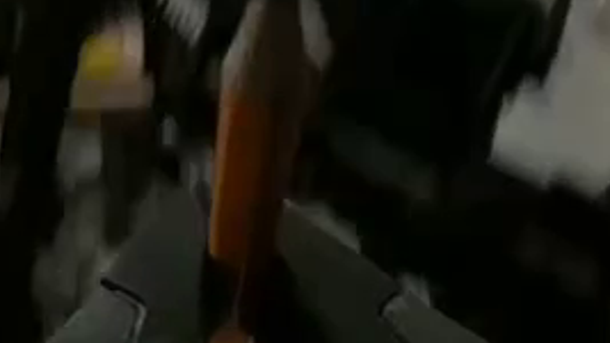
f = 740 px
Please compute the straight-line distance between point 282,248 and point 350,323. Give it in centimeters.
1.9cm

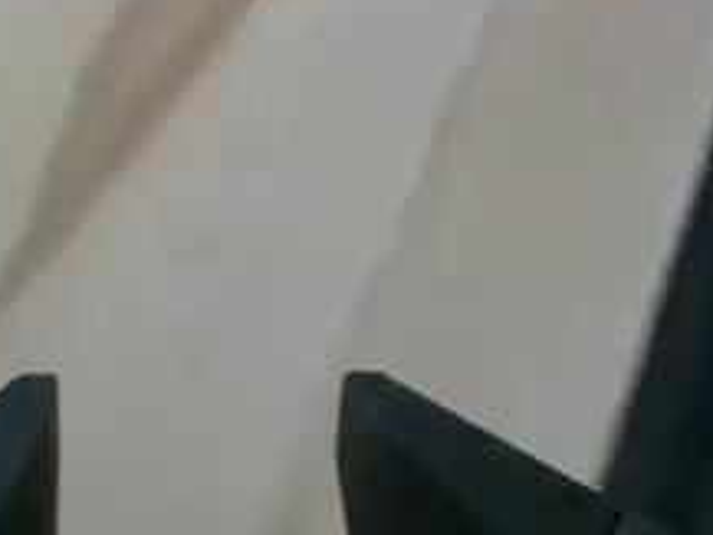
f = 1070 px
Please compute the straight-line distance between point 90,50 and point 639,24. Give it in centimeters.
12.4cm

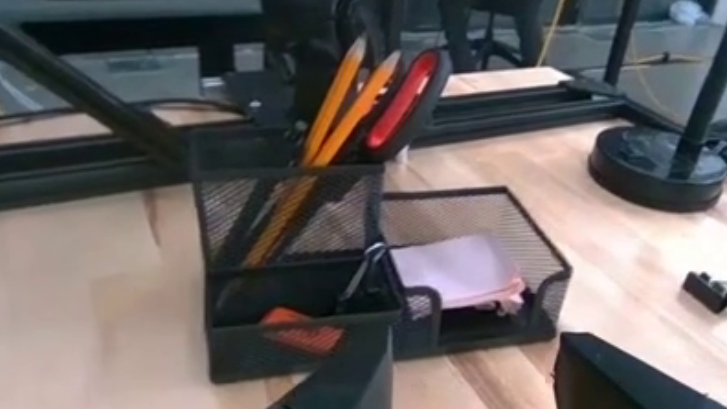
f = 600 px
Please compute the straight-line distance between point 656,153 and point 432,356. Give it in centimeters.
33.8cm

